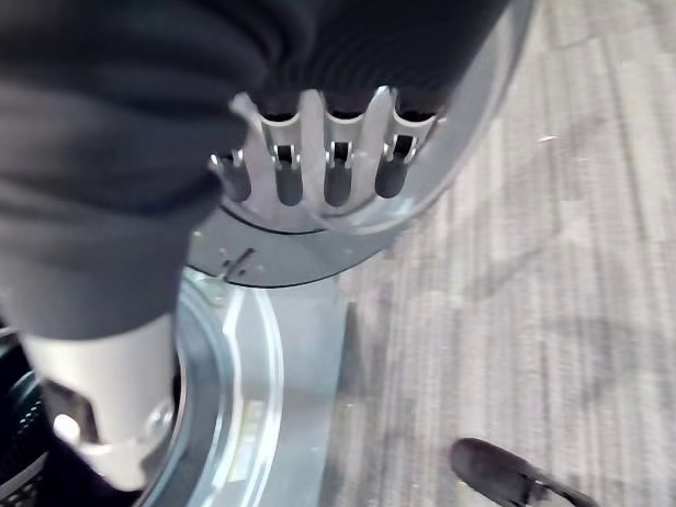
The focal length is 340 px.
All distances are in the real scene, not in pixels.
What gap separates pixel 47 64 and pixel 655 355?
68.3cm

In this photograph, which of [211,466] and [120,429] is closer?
[120,429]

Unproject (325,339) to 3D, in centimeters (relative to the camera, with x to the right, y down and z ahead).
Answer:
(-2.4, 16.6, 65.0)

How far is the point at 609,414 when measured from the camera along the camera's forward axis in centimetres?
48.0

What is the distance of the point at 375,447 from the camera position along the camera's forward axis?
1.894ft

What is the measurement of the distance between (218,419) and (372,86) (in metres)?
0.40

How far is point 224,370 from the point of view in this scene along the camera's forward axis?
15.96 inches

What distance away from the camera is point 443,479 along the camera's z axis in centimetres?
51.9

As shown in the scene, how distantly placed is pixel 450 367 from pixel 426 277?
0.18 m

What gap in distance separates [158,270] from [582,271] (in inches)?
26.34

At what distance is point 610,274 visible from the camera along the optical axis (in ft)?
1.83

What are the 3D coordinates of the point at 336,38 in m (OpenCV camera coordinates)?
(0.000, -0.044, 0.073)

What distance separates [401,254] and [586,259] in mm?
319

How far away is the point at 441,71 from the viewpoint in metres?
0.09

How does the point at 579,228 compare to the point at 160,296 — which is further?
the point at 579,228

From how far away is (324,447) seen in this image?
0.58 meters

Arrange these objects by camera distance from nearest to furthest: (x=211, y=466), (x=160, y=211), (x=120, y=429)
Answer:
1. (x=160, y=211)
2. (x=120, y=429)
3. (x=211, y=466)

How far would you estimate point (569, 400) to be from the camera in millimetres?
506

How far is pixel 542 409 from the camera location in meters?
0.51

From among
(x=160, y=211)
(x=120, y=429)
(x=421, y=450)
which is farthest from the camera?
(x=421, y=450)

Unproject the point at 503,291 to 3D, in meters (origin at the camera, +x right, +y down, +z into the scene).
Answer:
(0.291, 0.068, 0.608)

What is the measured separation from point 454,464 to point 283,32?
61.3 centimetres

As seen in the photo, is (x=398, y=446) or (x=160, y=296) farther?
(x=398, y=446)
